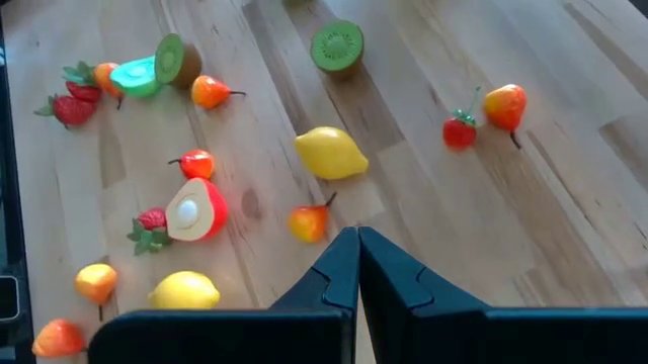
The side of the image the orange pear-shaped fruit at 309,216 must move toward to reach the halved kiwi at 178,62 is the left.
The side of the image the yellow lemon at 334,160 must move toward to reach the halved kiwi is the left.
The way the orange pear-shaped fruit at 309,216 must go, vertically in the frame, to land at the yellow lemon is up.
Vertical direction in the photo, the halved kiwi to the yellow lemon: down.
